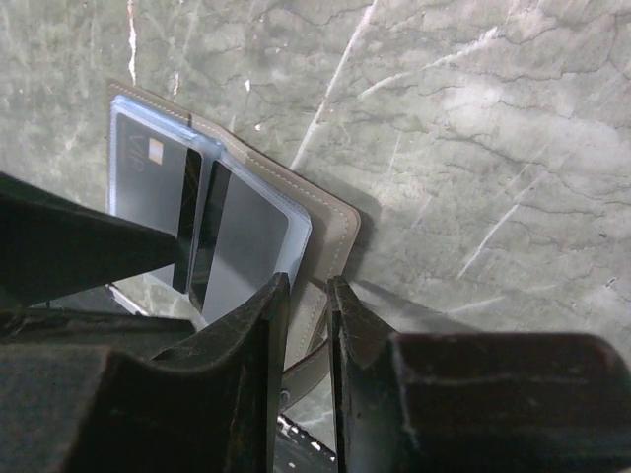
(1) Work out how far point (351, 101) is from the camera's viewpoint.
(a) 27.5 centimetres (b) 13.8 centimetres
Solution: b
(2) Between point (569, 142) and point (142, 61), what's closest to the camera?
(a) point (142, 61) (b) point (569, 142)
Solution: b
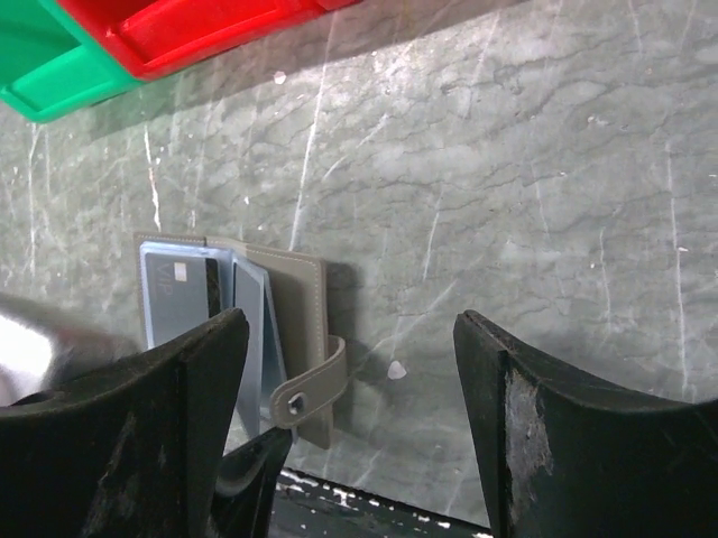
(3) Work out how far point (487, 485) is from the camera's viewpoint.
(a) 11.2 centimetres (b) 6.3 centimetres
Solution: a
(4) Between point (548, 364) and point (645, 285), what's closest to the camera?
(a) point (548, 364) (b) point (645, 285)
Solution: a
